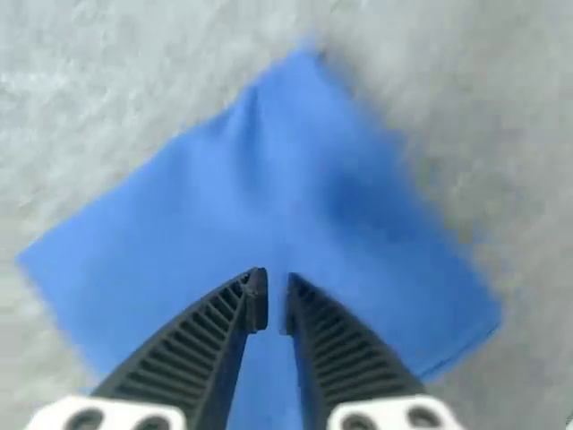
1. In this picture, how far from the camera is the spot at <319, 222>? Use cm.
Around 19.1 cm.
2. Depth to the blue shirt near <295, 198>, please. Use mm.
191 mm or so.
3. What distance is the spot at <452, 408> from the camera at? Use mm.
Close to 201 mm.
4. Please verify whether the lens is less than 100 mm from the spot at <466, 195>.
No.
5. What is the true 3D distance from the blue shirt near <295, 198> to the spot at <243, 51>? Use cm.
Just about 7.3 cm.
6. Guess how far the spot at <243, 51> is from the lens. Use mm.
Estimated at 190 mm.
